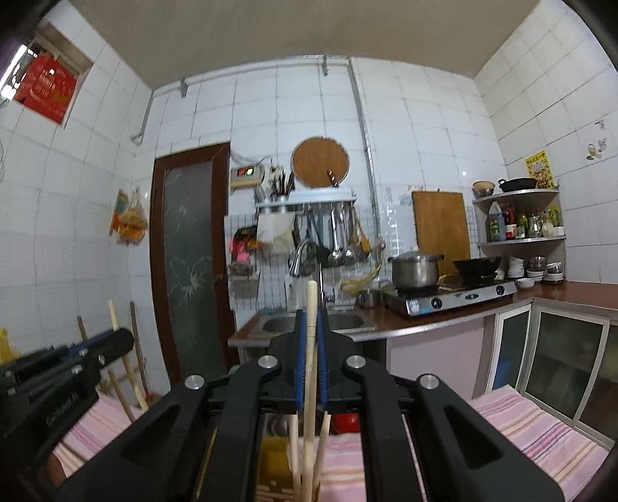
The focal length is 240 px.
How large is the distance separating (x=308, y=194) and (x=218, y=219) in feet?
1.97

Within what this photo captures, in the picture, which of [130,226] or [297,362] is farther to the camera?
[130,226]

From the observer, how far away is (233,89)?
4.832 feet

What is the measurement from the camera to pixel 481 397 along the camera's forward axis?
0.30 m

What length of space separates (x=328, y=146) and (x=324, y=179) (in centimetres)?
23.5

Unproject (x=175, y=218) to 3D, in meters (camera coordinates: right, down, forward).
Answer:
(-0.943, -0.247, 1.467)

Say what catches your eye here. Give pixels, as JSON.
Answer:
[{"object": "yellow holder", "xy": [277, 458]}]

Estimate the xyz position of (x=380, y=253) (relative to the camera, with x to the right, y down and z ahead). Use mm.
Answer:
(419, -1, 1376)

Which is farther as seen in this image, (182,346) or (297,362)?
(182,346)

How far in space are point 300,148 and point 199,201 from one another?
76.6cm

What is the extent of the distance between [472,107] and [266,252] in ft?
7.23

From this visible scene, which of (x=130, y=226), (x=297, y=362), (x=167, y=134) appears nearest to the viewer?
(x=297, y=362)

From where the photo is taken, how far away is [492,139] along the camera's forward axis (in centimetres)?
146.8

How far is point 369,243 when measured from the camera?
1.36 meters

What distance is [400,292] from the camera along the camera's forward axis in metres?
1.09

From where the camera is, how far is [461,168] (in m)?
1.45

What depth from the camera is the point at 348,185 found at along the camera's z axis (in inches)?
56.76

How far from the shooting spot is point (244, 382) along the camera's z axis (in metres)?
0.07
